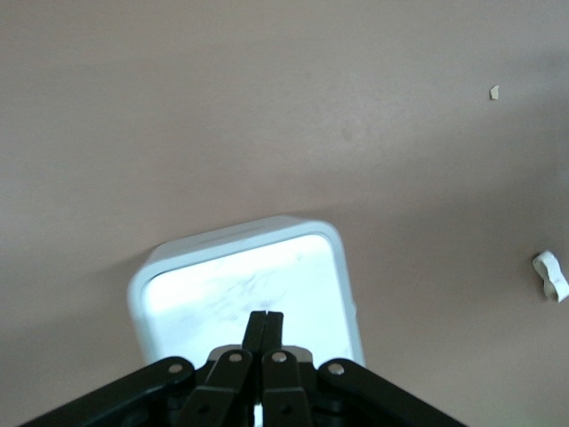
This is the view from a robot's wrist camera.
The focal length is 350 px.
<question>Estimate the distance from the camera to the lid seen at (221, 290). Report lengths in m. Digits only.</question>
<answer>0.231</answer>
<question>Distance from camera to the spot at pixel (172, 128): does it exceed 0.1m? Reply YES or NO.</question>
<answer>YES</answer>
